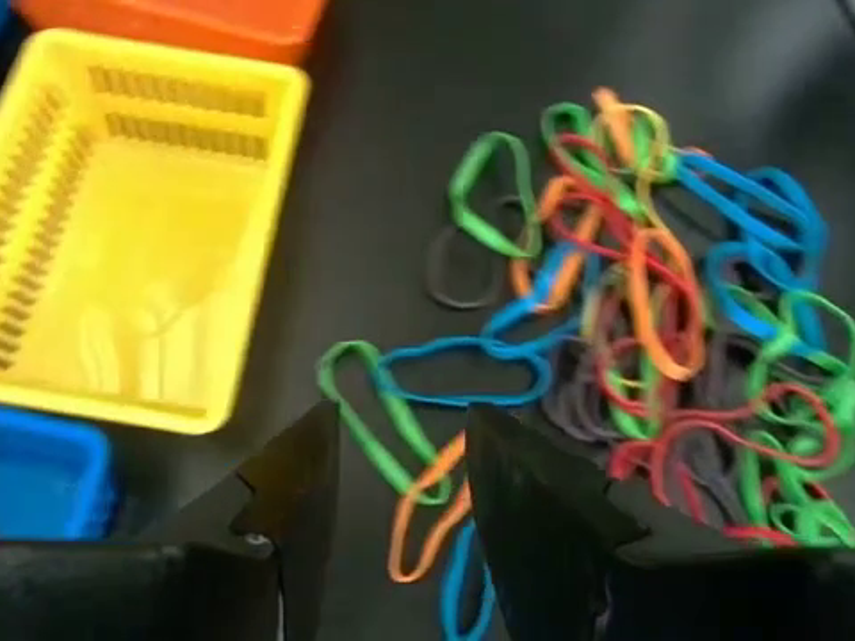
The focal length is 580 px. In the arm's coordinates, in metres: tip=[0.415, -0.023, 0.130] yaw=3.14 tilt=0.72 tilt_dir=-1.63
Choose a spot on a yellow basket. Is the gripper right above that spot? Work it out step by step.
Yellow basket: pixel (82, 305)
Going straight down, the gripper lands at: (365, 493)
Offset right in the image ≈ -0.124 m
Offset up in the image ≈ 0.079 m
Image right, in the arm's axes = (cos(yaw), sin(yaw)) = (cos(3.14), sin(3.14)) = (-1.000, 0.002)
Image up, in the arm's axes = (-sin(yaw), cos(yaw)) = (-0.002, -1.000)
Move = offset right × image right + offset up × image up = -0.124 × (-1.000, 0.002) + 0.079 × (-0.002, -1.000) = (0.124, -0.079) m
New position = tip + move = (0.415, -0.023) + (0.124, -0.079) = (0.539, -0.102) m
Length of the move = √(0.124² + (-0.079)²) = 0.147 m
Lined up (within 0.02 m)? 0.147 ≥ 0.02, so no
